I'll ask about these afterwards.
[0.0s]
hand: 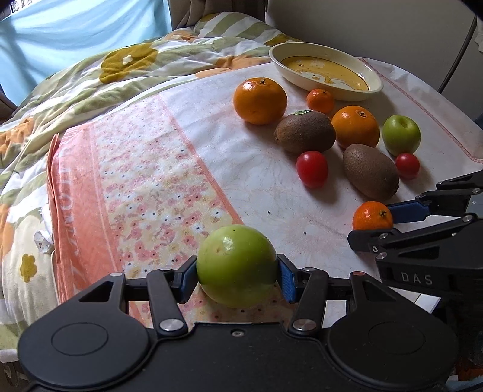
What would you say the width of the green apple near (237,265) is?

Approximately 1.8 inches

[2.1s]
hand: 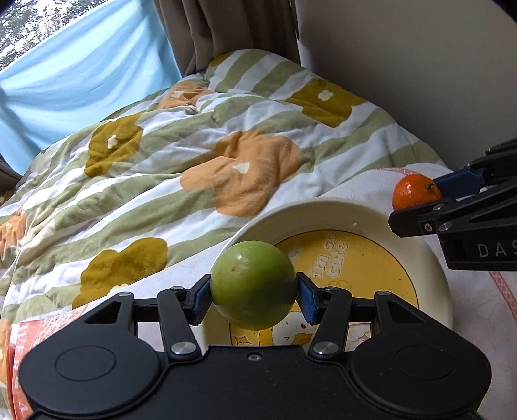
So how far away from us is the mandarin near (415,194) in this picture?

Approximately 5.0 inches

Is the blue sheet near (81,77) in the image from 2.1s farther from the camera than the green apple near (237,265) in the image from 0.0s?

Yes

